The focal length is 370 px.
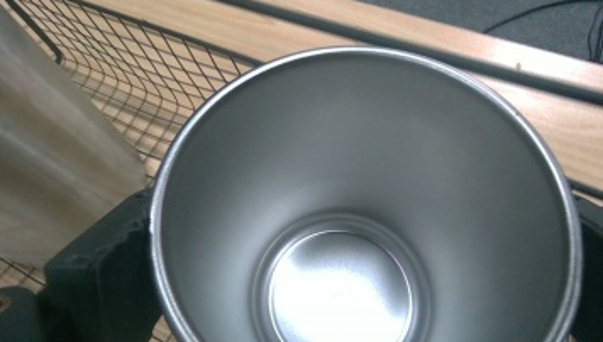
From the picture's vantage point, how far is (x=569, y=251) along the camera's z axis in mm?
64

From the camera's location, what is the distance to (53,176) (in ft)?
0.53

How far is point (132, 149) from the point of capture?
0.22 metres

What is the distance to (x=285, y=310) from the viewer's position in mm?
107

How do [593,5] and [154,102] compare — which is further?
[593,5]

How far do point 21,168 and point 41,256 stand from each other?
0.06 metres

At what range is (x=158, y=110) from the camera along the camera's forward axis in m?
0.25

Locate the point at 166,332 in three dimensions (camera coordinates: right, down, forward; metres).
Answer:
(-0.067, 0.081, 0.185)

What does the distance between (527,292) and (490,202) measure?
21mm

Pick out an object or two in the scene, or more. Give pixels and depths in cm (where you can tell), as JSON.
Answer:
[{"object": "cup", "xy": [366, 170], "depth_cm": 10.0}, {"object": "basket mesh", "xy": [154, 66]}]

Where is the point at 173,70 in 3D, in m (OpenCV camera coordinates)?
(-0.091, -0.072, 0.269)

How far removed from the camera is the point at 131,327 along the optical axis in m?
0.07

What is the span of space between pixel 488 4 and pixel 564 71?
3.817ft

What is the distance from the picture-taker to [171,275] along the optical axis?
0.07 metres

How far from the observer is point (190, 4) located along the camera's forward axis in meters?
0.30

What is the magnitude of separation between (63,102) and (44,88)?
0.01 meters

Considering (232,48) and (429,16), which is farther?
(429,16)

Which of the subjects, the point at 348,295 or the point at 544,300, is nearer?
the point at 544,300
